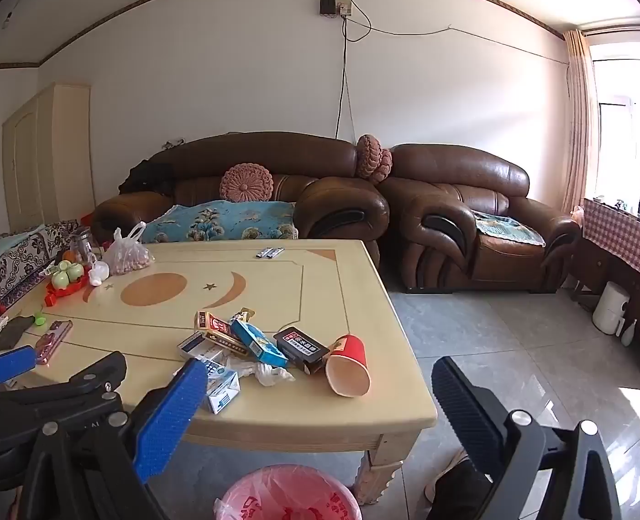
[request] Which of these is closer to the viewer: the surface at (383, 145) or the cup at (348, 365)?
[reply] cup at (348, 365)
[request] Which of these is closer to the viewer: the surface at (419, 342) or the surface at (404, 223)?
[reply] surface at (419, 342)
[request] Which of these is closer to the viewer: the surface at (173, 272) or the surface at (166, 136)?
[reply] surface at (173, 272)
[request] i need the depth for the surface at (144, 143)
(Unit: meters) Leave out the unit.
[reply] 2.03
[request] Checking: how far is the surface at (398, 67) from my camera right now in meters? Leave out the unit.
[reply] 1.84
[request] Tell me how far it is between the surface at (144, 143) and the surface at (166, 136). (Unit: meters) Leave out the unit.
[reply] 0.25
